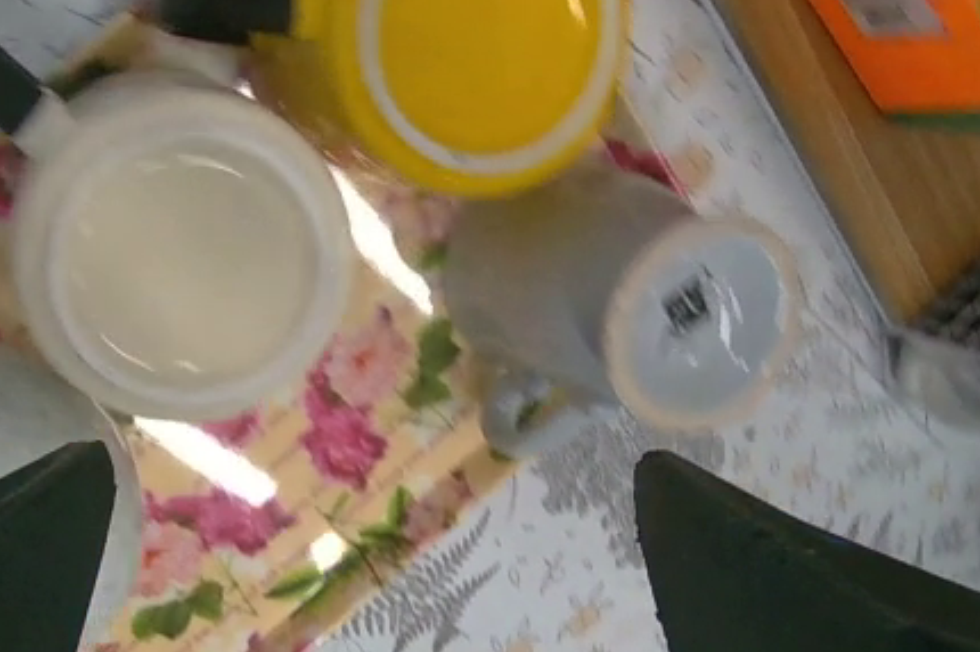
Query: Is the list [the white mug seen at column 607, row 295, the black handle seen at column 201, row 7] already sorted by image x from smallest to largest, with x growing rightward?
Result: No
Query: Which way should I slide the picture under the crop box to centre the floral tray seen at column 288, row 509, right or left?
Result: Right
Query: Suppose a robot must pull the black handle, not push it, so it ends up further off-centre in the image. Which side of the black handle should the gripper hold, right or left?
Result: Left
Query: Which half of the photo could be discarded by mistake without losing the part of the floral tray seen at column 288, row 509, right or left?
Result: Right
